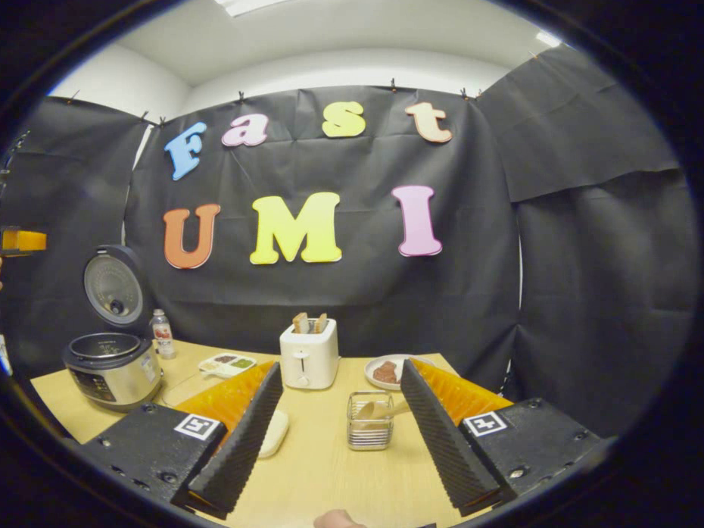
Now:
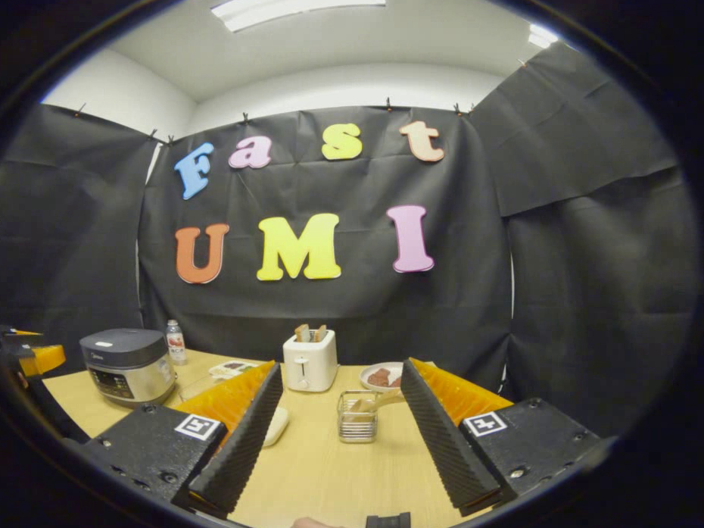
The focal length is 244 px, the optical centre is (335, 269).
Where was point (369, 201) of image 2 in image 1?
[373, 180]
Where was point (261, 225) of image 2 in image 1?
[255, 204]
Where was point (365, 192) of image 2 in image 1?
[368, 170]
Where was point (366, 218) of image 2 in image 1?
[369, 198]
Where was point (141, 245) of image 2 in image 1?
[128, 229]
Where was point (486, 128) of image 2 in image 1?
[494, 113]
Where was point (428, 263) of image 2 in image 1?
[435, 247]
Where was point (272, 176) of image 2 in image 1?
[268, 154]
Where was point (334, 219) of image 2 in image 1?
[334, 198]
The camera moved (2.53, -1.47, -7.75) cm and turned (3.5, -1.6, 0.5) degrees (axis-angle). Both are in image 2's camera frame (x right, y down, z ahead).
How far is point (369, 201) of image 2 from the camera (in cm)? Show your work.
In image 1: (373, 180)
Lens distortion: too large to triangulate
Estimated depth ~ 101.0 cm
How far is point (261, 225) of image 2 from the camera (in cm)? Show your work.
In image 1: (255, 204)
Lens distortion: too large to triangulate
Estimated depth ~ 101.9 cm
